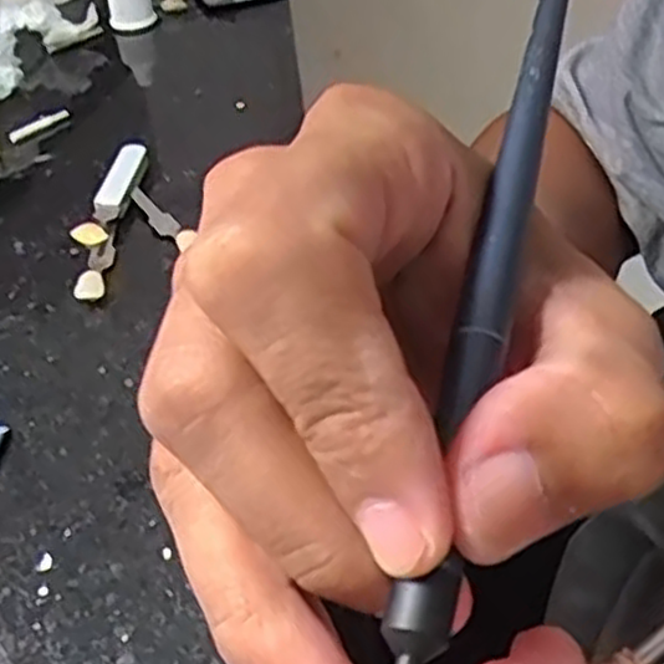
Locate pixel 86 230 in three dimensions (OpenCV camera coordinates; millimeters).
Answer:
(-71, -29, 258)

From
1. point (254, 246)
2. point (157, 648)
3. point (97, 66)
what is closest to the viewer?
point (254, 246)

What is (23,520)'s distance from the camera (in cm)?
19.0

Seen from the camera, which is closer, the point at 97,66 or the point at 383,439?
the point at 383,439

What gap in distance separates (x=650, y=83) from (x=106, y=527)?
252 mm

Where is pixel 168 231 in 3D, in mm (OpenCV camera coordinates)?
(-49, -30, 268)

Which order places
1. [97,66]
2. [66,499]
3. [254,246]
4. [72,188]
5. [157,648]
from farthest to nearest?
[97,66] → [72,188] → [66,499] → [157,648] → [254,246]

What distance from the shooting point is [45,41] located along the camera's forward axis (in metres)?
0.37

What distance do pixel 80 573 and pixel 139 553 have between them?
13mm

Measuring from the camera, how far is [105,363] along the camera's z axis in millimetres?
228

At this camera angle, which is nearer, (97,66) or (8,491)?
(8,491)

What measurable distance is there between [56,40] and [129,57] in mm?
33

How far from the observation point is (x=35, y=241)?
0.27 meters

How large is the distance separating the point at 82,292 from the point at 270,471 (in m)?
0.14

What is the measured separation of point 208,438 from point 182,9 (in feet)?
1.06

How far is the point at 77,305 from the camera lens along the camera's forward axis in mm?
244

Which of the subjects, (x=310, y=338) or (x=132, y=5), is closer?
(x=310, y=338)

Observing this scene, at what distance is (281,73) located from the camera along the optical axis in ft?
1.14

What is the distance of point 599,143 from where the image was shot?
0.35 metres

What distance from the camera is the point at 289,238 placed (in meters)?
0.11

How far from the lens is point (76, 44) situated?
381 mm

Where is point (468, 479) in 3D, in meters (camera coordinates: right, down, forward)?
(0.017, 0.019, 0.114)
